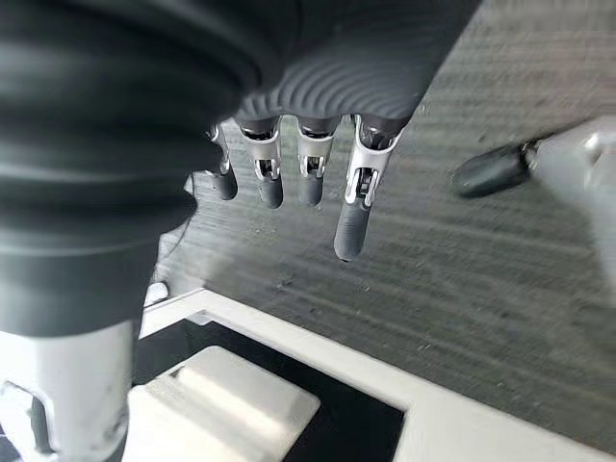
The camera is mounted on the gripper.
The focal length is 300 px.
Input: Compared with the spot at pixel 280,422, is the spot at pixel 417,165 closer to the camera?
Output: no
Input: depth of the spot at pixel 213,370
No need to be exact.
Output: 58 centimeters
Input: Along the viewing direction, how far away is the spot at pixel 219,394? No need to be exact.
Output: 52 centimeters
